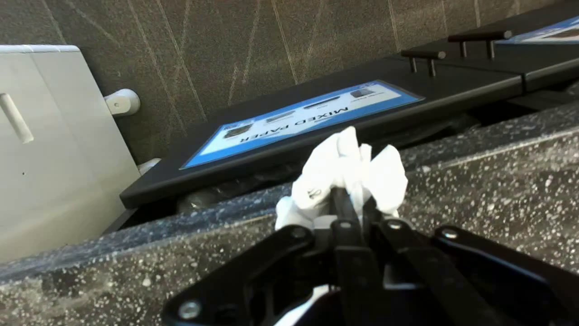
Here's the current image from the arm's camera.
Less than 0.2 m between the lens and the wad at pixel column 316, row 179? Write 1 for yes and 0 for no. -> 1
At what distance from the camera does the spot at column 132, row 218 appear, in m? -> 0.369
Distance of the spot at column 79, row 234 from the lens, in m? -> 0.746
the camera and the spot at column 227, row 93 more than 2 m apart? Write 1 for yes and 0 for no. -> 0
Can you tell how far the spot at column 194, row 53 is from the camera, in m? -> 0.977
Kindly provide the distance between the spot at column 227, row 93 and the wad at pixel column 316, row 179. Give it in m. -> 0.909
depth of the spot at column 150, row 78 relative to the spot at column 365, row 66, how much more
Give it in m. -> 0.199
